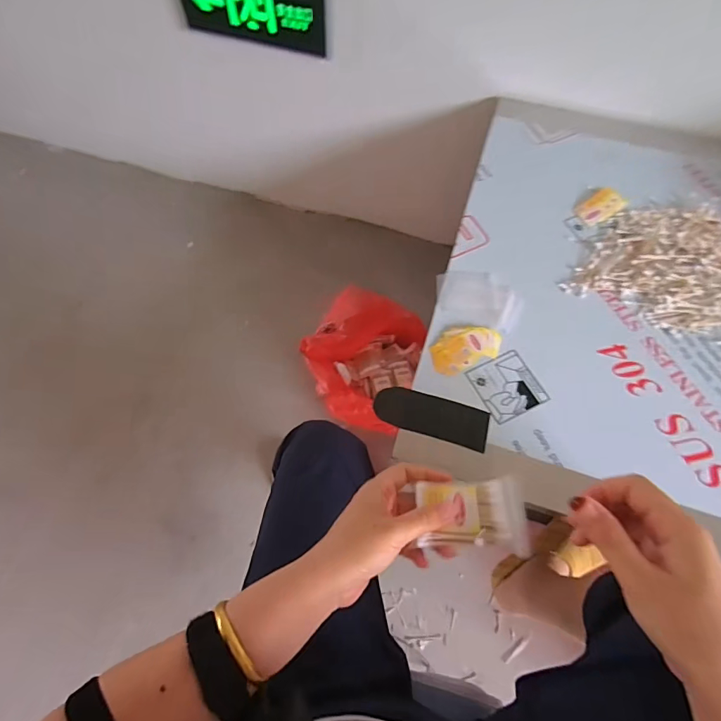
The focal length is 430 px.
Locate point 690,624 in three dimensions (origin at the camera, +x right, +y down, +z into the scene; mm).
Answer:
(186, 151, 247)

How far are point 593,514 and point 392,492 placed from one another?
0.488ft

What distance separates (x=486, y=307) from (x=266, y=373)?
2.022 ft

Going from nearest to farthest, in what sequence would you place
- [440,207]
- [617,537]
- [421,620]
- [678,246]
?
[617,537] → [678,246] → [421,620] → [440,207]

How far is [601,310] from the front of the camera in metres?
0.714

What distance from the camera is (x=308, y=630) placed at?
1.011 feet

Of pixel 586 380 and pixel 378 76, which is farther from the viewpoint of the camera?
pixel 378 76

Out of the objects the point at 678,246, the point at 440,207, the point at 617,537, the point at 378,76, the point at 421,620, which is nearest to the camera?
the point at 617,537

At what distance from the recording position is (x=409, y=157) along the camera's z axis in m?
1.130

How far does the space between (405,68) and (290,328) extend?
0.657 metres

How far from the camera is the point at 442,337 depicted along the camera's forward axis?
2.227ft

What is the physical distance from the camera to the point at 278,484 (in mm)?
556

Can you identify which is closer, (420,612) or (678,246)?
(678,246)

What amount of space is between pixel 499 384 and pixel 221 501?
2.249 feet

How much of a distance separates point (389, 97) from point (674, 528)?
1.077 metres

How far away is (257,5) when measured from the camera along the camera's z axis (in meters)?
0.930

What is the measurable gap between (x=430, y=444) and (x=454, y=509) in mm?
237

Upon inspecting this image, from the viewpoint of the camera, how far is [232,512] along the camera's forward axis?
0.977 metres

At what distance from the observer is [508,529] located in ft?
1.104

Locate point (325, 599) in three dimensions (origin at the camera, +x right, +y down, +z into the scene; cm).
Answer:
(-2.6, 17.6, 30.5)

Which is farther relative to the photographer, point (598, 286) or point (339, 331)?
point (339, 331)

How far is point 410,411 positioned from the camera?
2.102 ft

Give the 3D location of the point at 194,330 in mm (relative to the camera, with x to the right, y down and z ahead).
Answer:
(-403, -67, 1025)
